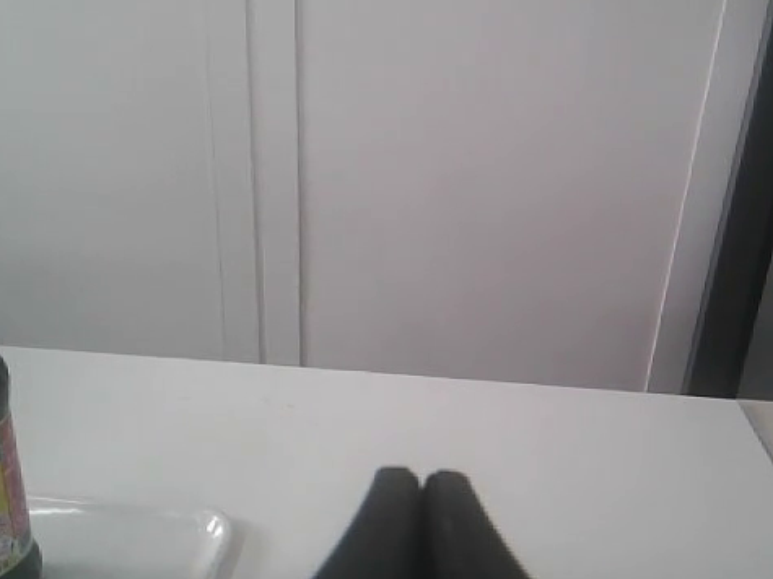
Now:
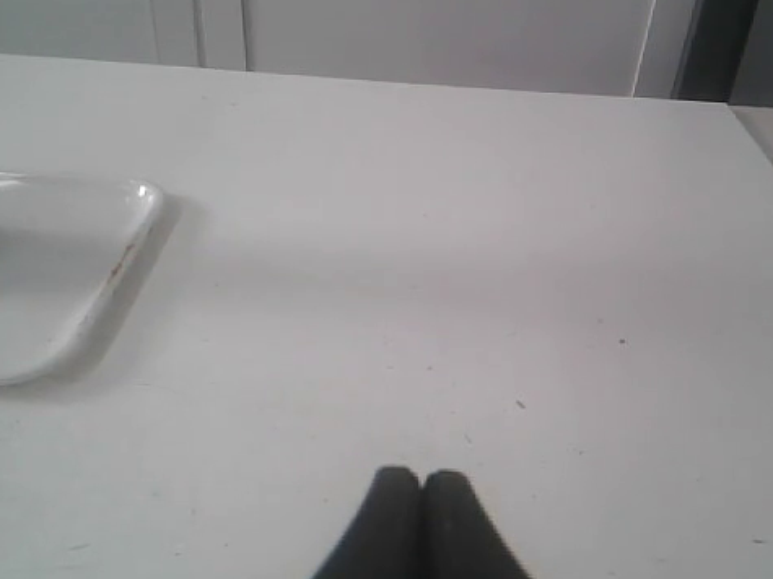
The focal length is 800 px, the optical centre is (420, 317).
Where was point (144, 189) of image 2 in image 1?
[213, 522]
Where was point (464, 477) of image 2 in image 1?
on the gripper
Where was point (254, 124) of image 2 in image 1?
[309, 431]
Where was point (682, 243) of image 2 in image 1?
[694, 574]
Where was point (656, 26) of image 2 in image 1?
[672, 284]
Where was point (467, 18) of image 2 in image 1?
[499, 275]
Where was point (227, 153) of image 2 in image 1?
[284, 467]
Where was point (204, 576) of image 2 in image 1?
out of view
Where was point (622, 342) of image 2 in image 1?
out of view
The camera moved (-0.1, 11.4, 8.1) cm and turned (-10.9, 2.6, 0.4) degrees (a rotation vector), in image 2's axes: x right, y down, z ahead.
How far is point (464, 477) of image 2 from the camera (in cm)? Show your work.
Same point in image 1: it moves with the camera, so can't triangulate
Estimated depth ~ 33.4 cm
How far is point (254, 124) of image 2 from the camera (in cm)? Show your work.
Same point in image 1: (309, 431)
Lens distortion: small
Without the rotation = (309, 431) rotated by (10.9, -2.6, -0.4) degrees = (273, 279)
Parallax in y = 279 - 124 = 155 px
Pixels from centre = 279 - 317 = -38 px
Depth = (focal length * move down - pixels from centre * move ahead) / parallax = (800 * 11.4 - (-38) * 8.1) / 155 = (9120 - (-307.8)) / 155 = 9427.8 / 155 = 60.8 cm
